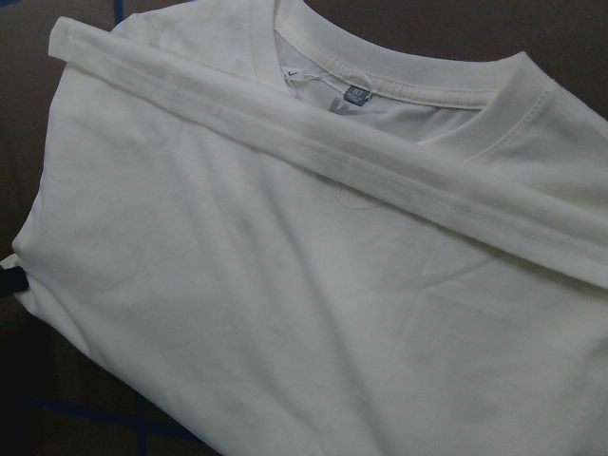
**Is point (11, 313) at a shallower depth than point (278, 257)?**
no

**Point (581, 420) is less than 50 centimeters from camera, true?**
yes

**Depth to point (465, 138), please. (in centimeters)**
26.3 centimeters

**Taking depth into account, what's the distance between point (579, 284) and point (581, 420), in centimeters?**
7.6 centimeters

**Work out whether point (579, 284) or point (117, 384) is the more distant one.**
point (117, 384)

**Distance of point (63, 31) from camera < 20 centimeters?**
no

